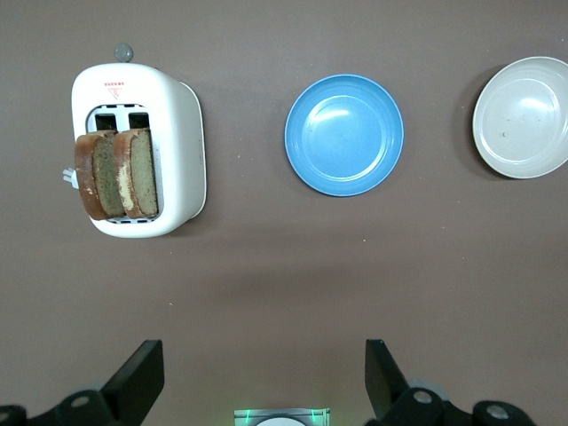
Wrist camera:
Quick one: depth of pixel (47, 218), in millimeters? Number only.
607

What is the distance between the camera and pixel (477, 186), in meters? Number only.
0.616

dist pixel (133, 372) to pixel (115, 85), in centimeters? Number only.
39.2

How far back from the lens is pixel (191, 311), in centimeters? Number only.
65.0

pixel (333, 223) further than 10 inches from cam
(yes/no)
Yes

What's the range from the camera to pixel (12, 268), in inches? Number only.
24.6

